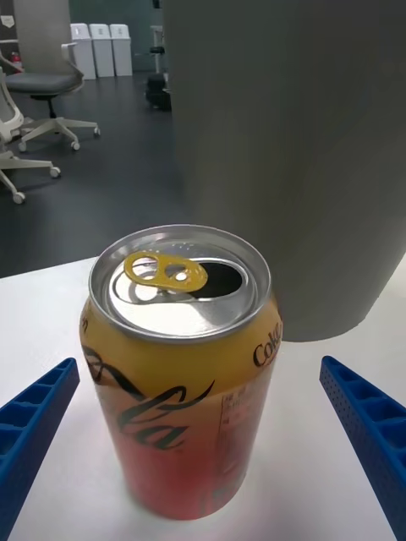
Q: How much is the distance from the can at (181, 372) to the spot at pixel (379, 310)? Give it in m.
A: 0.240 metres
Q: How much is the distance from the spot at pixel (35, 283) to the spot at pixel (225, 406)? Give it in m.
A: 0.252 metres
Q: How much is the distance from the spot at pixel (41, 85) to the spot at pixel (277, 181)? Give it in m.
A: 2.774 metres
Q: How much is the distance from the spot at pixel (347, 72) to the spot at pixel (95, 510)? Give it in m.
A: 0.222 metres
